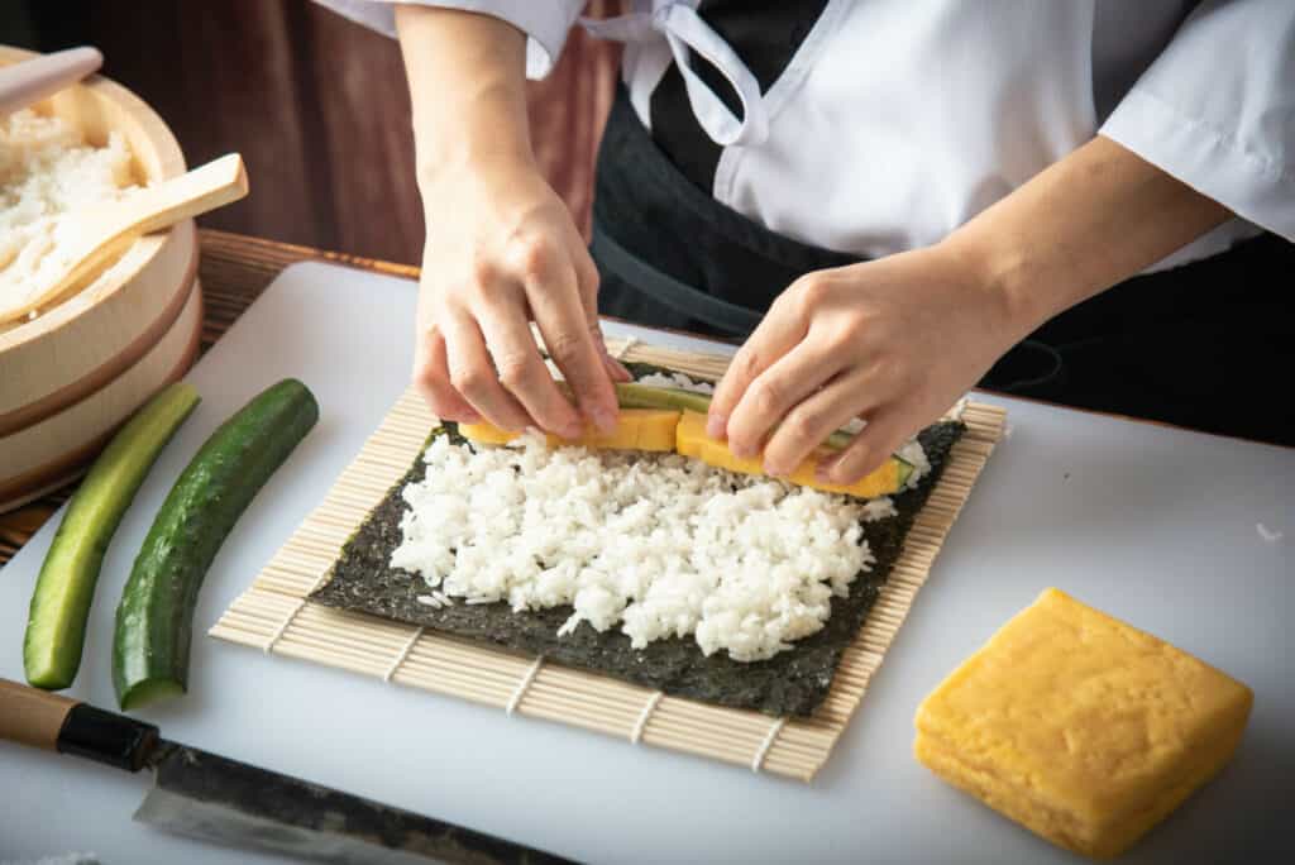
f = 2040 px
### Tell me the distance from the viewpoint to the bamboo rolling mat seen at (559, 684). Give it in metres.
Approx. 0.753 m.

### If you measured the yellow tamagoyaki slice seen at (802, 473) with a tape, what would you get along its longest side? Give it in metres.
Approx. 0.093 m.

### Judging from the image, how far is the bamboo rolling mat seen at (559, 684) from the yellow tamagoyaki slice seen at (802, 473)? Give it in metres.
Approx. 0.135 m.

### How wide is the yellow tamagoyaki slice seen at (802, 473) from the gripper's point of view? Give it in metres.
Approx. 0.016 m.

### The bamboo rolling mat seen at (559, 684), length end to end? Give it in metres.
Approx. 0.255 m.

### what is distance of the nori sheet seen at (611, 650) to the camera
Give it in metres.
Approx. 0.760 m.

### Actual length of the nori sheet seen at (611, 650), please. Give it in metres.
Approx. 0.209 m.

